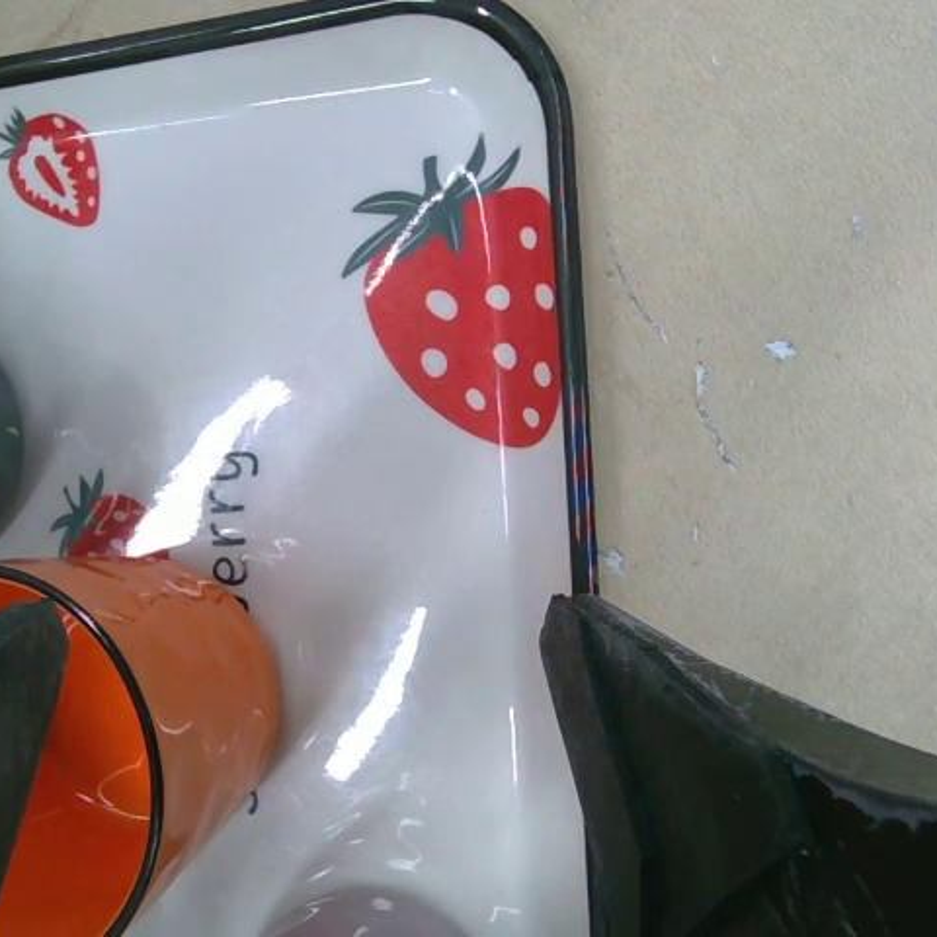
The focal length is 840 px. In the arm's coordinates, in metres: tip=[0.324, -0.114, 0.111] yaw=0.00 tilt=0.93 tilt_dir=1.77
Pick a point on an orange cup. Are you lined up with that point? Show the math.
Orange cup: at (168, 703)
Where the gripper would land if lowered straight down: (405, 588)
Error right in the picture ≈ -0.034 m
Error up in the picture ≈ -0.020 m
Picture right, in the arm's axes = (cos(yaw), sin(yaw)) = (cos(0.00), sin(0.00)) = (1.000, 0.000)
Picture up, in the arm's axes = (-sin(yaw), cos(yaw)) = (0.000, 1.000)
Move = error right × picture right + error up × picture up = -0.034 × (1.000, 0.000) + (-0.020) × (0.000, 1.000) = (-0.034, -0.020) m
Target = tip + move = (0.324, -0.114) + (-0.034, -0.020) = (0.290, -0.134) m
Distance to move = √((-0.034)² + (-0.020)²) = 0.039 m
Lined up (within 0.02 m)? 0.039 ≥ 0.02, so no
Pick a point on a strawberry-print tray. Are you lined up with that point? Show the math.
Strawberry-print tray: at (231, 213)
Where the gripper would land if lowered straight down: (405, 588)
Error right in the picture ≈ -0.051 m
Error up in the picture ≈ 0.111 m
Picture right, in the arm's axes = (cos(yaw), sin(yaw)) = (cos(0.00), sin(0.00)) = (1.000, 0.000)
Picture up, in the arm's axes = (-sin(yaw), cos(yaw)) = (0.000, 1.000)
Move = error right × picture right + error up × picture up = -0.051 × (1.000, 0.000) + 0.111 × (0.000, 1.000) = (-0.051, 0.111) m
Target = tip + move = (0.324, -0.114) + (-0.051, 0.111) = (0.273, -0.003) m
Distance to move = √((-0.051)² + 0.111²) = 0.122 m
Lined up (within 0.02 m)? 0.122 ≥ 0.02, so no
